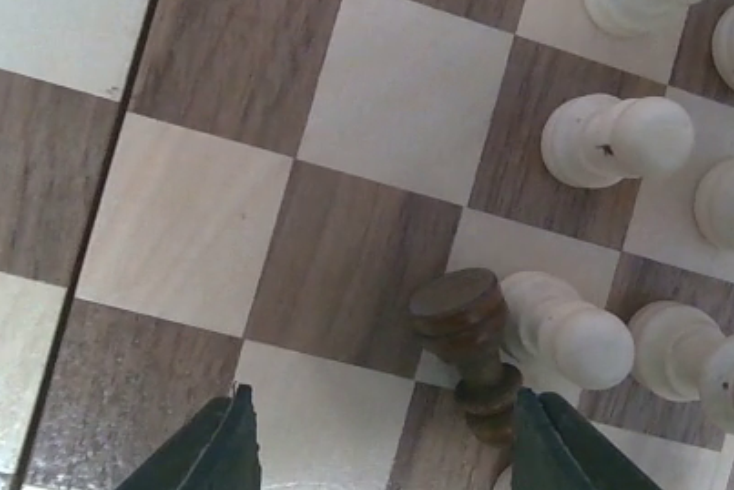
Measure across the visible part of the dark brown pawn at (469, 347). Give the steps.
Actual span: about 3.0 cm
Opposite edges: (448, 273), (497, 445)
Apparent span = sqrt((497 - 448)^2 + (445 - 273)^2) = 179 px
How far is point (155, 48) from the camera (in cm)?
11.2
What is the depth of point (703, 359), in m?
0.109
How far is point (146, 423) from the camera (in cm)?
11.4
